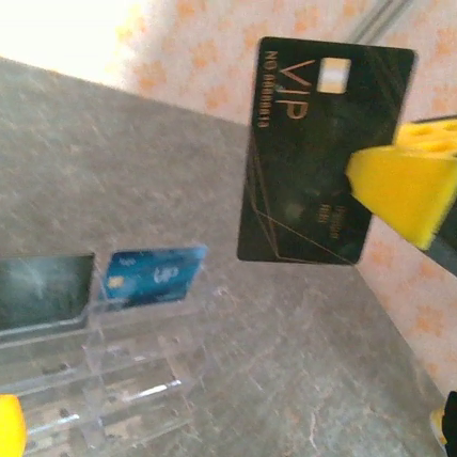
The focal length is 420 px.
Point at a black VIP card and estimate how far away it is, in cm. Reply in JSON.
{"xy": [328, 98], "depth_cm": 14.3}
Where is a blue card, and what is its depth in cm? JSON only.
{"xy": [151, 277], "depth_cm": 31.7}
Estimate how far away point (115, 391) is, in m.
0.348
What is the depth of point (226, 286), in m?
0.515
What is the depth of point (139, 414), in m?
0.348
